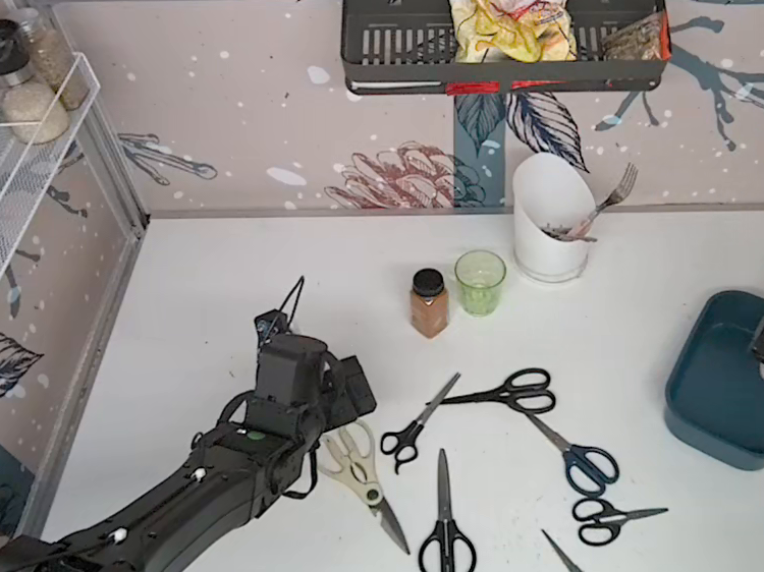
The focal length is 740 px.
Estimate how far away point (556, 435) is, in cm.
96.9
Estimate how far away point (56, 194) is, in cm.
106.5
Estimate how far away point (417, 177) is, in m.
1.235
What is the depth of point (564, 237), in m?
1.086
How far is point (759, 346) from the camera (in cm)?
80.6
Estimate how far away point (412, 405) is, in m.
0.999
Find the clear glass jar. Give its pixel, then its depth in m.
(51, 53), 0.863 m
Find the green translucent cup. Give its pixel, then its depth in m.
(480, 275), 1.090 m
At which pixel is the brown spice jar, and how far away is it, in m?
(430, 294), 1.006 m
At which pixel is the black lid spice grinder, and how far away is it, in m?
(0, 51), 0.787 m
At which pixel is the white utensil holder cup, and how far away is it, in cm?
(553, 202), 107.8 cm
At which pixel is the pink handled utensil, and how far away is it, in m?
(626, 184), 1.051 m
